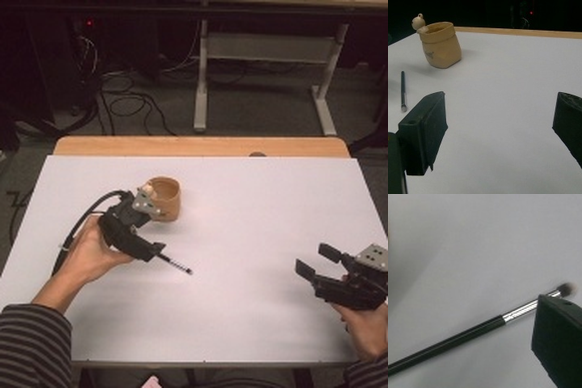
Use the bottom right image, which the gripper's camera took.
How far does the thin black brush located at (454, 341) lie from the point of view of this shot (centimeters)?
17.1

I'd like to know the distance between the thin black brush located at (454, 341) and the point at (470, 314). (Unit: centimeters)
2.2

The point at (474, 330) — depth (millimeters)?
174

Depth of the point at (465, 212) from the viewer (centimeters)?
20.5

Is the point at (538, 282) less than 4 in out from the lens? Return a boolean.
false

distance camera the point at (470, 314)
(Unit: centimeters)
18.1

